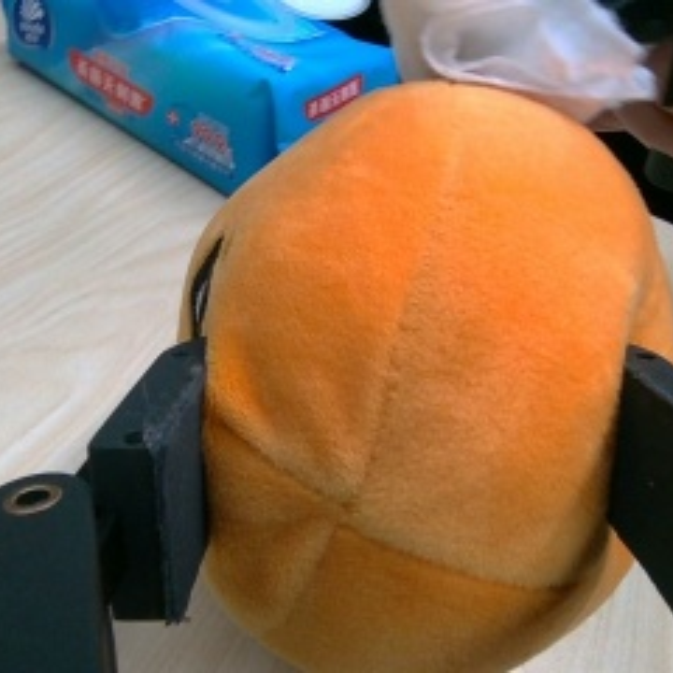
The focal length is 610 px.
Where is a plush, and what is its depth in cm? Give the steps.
Pixel: (427, 284)
Endpoints: (208, 377), (618, 377)
Size in the image = 618 - 208 = 410 px
True size ~ 5.7 cm
Depth = focal length * true size / size in the image = 610 * 5.7 / 410 = 8.5 cm
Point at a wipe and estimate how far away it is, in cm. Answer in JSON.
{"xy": [551, 49], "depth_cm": 11.6}
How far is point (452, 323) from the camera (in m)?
0.078
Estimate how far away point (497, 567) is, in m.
0.079
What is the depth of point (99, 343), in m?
0.211
